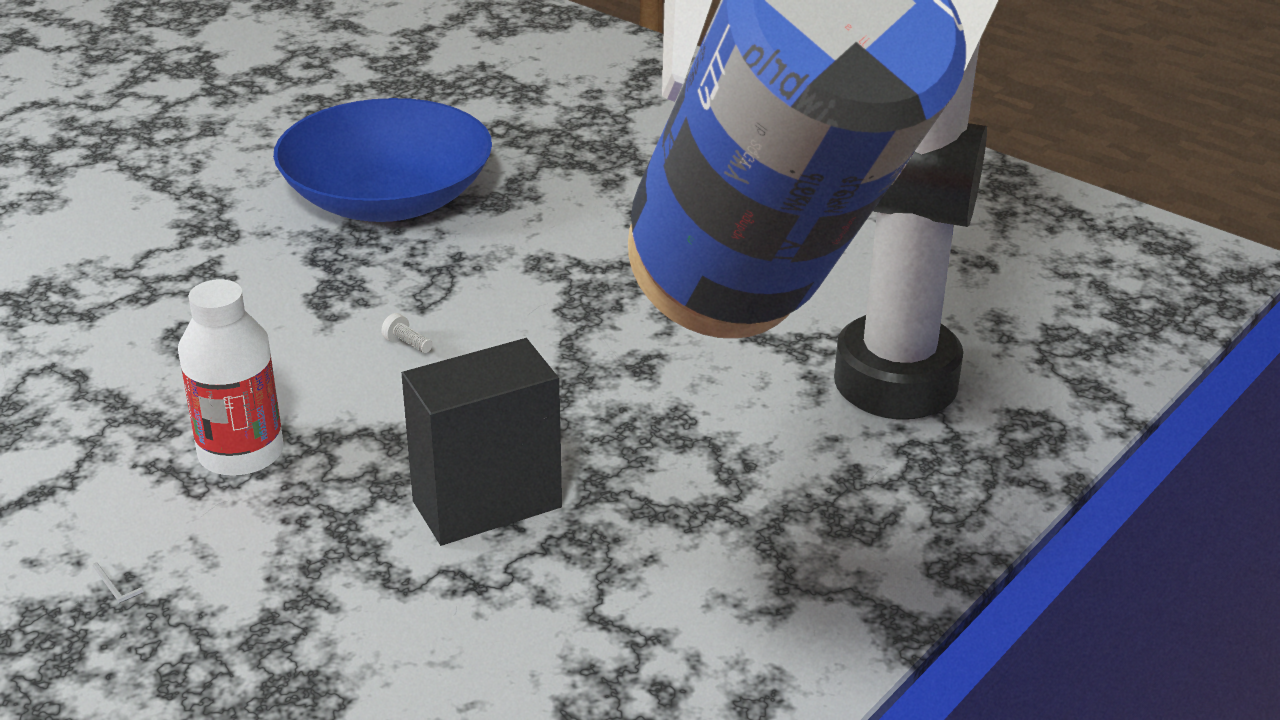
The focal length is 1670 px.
Is it the box at (483, 439) or the bowl at (383, 157) that's closer to the camera?
A. the box
B. the bowl
A
Before I do anything, I need to know how wide the box at (483, 439) is.
A. 18 centimeters
B. 9 centimeters
B
How far away from the viewer does the hex key at (113, 587) sit?
A. 179 centimeters
B. 349 centimeters
C. 681 centimeters
D. 92 centimeters
D
Give the depth of the jar at (785, 151) relative to the camera.
A. 23 centimeters
B. 221 centimeters
C. 49 centimeters
D. 104 centimeters
C
